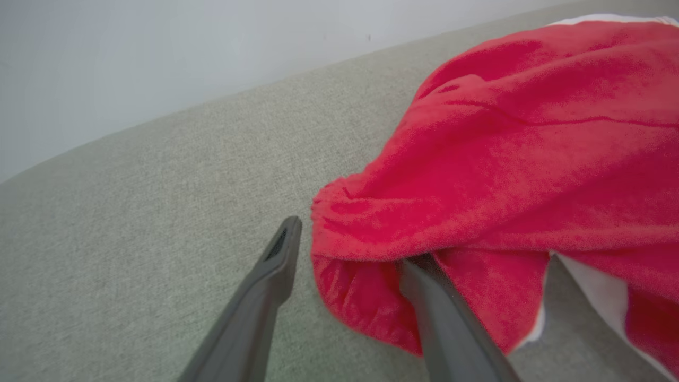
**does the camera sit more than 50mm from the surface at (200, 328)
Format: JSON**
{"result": true}

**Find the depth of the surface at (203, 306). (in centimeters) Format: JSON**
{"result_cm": 11.7}

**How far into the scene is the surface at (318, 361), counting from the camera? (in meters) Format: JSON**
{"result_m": 0.096}

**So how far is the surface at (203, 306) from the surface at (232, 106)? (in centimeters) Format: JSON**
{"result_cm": 18.2}

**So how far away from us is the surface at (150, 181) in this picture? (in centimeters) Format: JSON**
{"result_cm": 18.9}

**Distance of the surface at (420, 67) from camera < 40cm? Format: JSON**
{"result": true}

